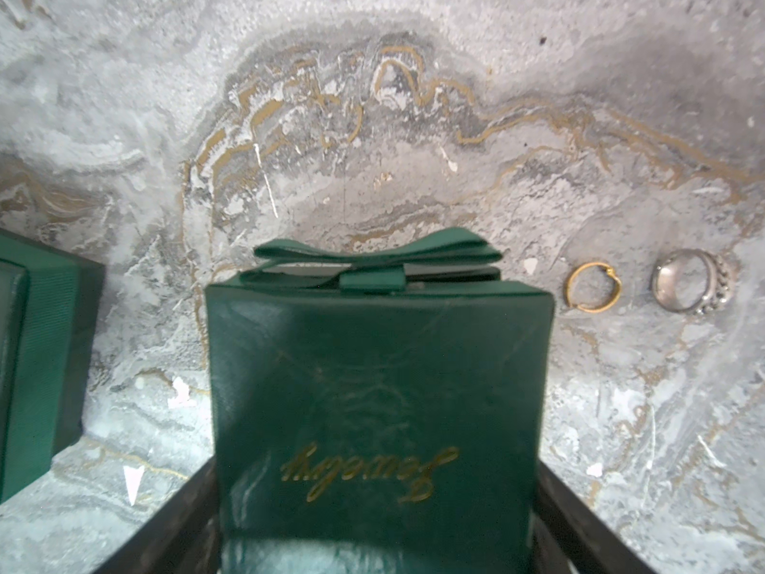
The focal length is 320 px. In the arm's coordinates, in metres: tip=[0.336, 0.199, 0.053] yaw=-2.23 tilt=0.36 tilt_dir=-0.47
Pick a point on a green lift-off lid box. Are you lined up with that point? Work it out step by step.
Green lift-off lid box: at (15, 291)
Going straight down, the gripper lands at: (385, 398)
Error right in the picture: about -0.118 m
Error up in the picture: about 0.046 m
Picture right, in the arm's axes = (cos(yaw), sin(yaw)) = (cos(-2.23), sin(-2.23)) = (-0.612, -0.790)
Picture up, in the arm's axes = (-sin(yaw), cos(yaw)) = (0.790, -0.612)
Move = error right * picture right + error up * picture up = -0.118 * (-0.612, -0.790) + 0.046 * (0.790, -0.612) = (0.109, 0.065) m
Goal = tip + move = (0.336, 0.199) + (0.109, 0.065) = (0.445, 0.264) m
Length of the move = sqrt(0.109^2 + 0.065^2) = 0.127 m
Lined up (within 0.02 m)? 0.127 >= 0.02, so no
